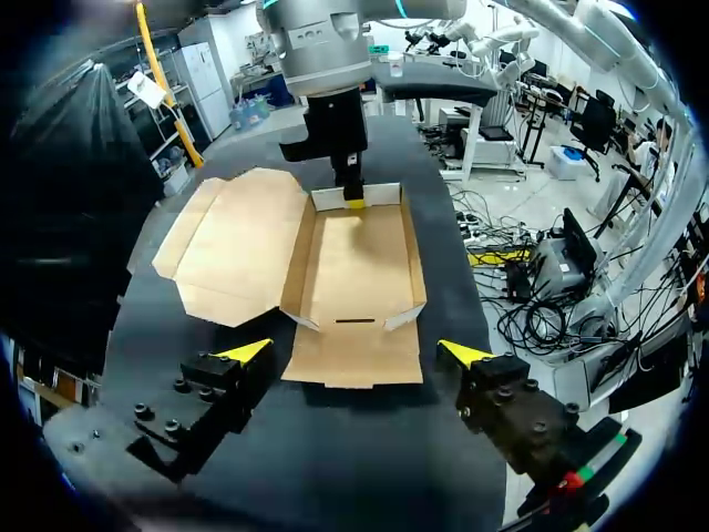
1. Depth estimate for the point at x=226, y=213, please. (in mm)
I'd say 281 mm.
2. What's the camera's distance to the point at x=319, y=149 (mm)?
Its depth is about 246 mm.
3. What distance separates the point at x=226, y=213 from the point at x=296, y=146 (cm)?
~13.3 cm
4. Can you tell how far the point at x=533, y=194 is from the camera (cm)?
About 144.3 cm.
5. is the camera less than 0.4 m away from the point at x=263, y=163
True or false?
false
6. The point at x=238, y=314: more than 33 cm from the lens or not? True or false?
false
